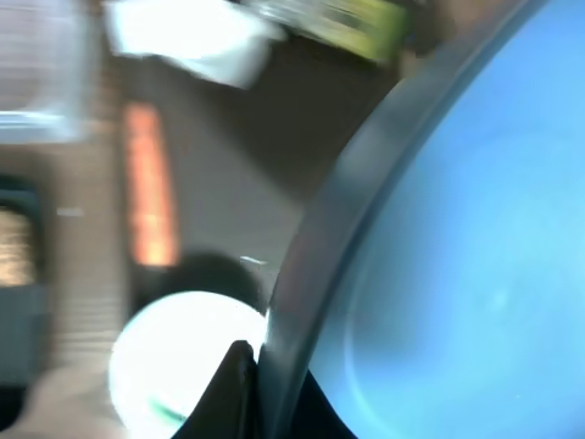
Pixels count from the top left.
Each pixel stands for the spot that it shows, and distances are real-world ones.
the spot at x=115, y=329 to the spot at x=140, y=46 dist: 9.3 in
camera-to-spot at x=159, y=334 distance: 12.3 in
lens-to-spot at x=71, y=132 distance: 12.3 in
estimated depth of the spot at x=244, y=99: 13.7 in
